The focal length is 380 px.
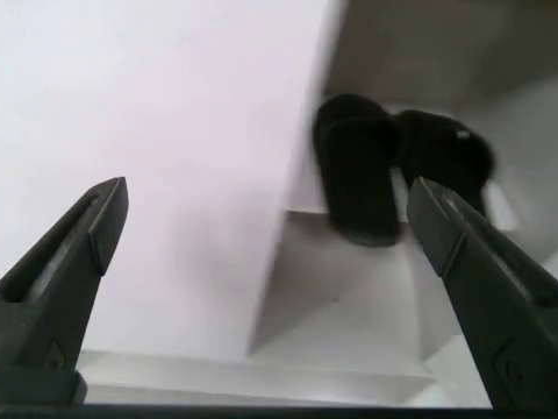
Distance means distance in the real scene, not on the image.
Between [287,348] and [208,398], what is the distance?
0.461 ft

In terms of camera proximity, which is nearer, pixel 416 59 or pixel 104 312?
pixel 104 312

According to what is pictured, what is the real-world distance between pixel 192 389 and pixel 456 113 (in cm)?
51.9

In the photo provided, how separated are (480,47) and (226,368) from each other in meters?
0.50

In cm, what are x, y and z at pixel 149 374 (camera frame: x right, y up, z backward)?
(-15.4, -19.5, -43.5)

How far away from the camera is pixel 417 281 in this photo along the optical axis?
657mm

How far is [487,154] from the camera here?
46.1 cm

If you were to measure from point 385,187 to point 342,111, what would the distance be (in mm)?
118

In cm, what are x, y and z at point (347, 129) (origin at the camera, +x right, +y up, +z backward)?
(8.3, 9.9, -47.8)

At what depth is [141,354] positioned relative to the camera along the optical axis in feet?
1.32

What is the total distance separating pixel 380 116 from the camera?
0.48 meters

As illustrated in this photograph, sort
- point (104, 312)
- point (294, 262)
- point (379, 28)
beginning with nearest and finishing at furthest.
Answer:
point (104, 312), point (379, 28), point (294, 262)

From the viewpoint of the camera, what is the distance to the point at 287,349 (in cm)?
57.9

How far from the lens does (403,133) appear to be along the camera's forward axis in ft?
1.58

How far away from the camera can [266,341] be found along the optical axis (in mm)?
574

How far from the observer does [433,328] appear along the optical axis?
608 mm

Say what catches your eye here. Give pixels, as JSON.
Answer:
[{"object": "shelf", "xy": [341, 267]}, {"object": "white cabinet", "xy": [341, 338]}]
